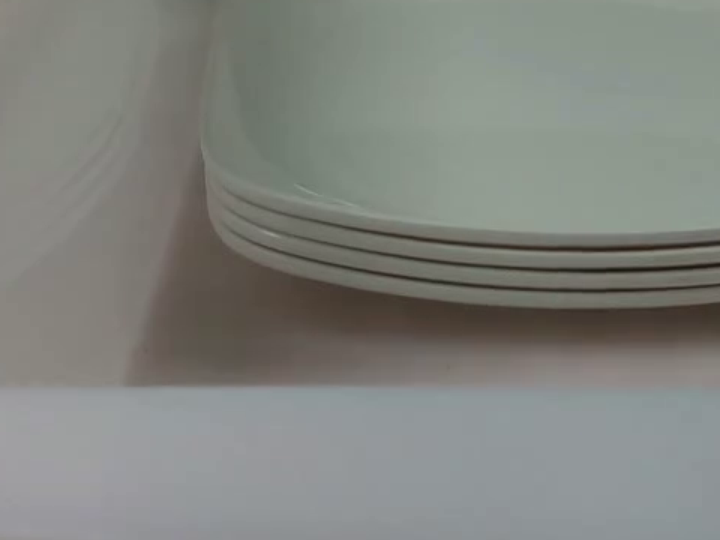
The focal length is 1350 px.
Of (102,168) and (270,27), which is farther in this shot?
(270,27)

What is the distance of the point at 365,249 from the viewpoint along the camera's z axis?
0.372 meters

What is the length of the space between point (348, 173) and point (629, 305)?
10.7 centimetres

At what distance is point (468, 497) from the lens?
141 mm

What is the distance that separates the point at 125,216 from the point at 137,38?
60 millimetres

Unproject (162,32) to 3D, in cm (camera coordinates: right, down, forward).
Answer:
(-6.3, -7.7, 44.9)

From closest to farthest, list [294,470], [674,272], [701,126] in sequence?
[294,470]
[674,272]
[701,126]

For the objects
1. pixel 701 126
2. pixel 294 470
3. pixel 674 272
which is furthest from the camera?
pixel 701 126

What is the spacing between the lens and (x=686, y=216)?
39.9 cm

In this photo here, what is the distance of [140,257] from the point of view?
409 millimetres

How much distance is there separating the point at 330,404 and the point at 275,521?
0.060 ft

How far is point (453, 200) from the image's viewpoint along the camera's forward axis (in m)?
0.417

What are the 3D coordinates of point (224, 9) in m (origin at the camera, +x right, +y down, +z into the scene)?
(-0.047, -0.092, 0.488)

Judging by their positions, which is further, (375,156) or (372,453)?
(375,156)

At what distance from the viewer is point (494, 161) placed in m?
0.442

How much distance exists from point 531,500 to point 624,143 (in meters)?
0.322

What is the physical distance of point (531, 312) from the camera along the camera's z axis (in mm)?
399

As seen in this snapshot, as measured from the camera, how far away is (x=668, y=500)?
138 mm

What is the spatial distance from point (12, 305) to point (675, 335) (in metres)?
0.184

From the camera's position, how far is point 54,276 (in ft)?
1.131

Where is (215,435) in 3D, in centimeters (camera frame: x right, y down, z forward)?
(-1.6, 1.8, 15.3)

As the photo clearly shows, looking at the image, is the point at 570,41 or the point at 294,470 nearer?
the point at 294,470
